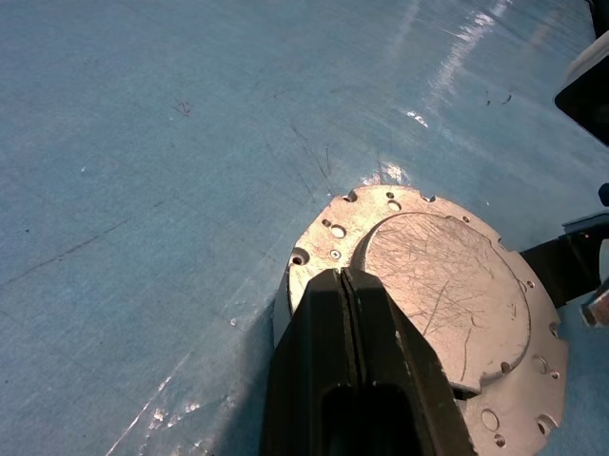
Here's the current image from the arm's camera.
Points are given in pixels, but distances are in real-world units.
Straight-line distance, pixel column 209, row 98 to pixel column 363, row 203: 142 mm.
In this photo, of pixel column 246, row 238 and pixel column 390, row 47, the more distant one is pixel column 390, row 47.
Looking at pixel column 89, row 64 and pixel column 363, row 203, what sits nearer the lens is pixel column 363, row 203.
